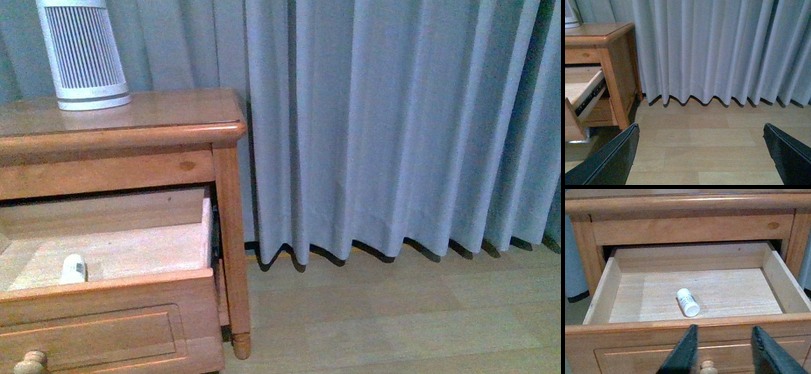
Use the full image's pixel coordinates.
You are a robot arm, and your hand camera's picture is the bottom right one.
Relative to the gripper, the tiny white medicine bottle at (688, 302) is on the left.
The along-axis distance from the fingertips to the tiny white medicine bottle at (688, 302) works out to 307 mm.
